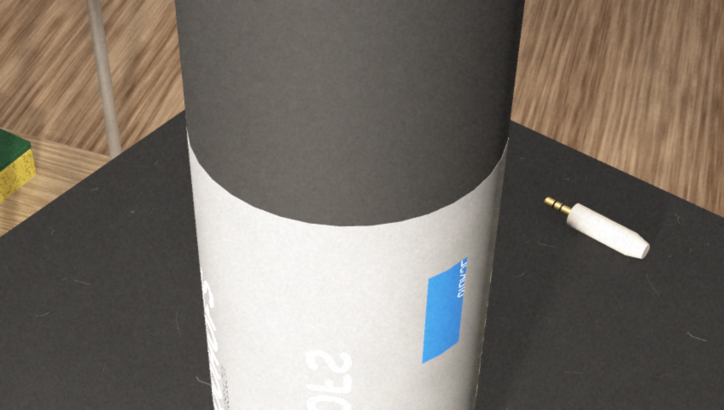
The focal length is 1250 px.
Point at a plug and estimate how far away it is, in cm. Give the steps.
Pixel: (603, 229)
Edges: (546, 200), (646, 252)
Span in pixels = √((646 - 546)² + (252 - 200)²) = 113 px
Actual span ≈ 5.0 cm
Depth = focal length · actual span / span in pixels = 1250 · 5.0 / 113 = 55.3 cm
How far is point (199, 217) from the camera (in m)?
0.35
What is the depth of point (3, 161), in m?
0.98
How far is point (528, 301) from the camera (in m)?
0.51
